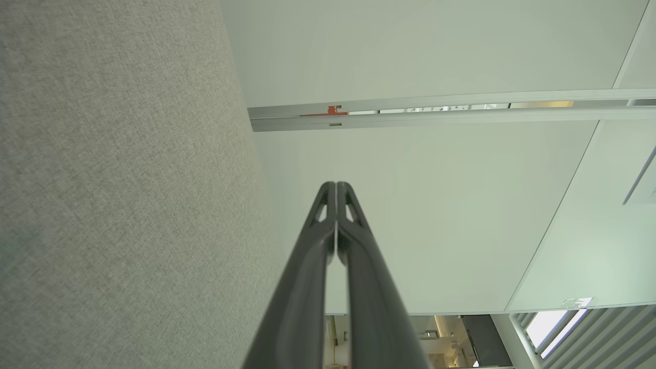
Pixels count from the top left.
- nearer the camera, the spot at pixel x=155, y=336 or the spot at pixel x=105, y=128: the spot at pixel x=105, y=128
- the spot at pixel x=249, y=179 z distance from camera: 37.3 centimetres
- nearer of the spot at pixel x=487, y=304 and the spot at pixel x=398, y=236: the spot at pixel x=398, y=236
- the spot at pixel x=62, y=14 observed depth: 12.7 centimetres
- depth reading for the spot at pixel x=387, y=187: 80.9 centimetres
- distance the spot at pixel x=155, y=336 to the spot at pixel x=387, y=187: 70.9 centimetres
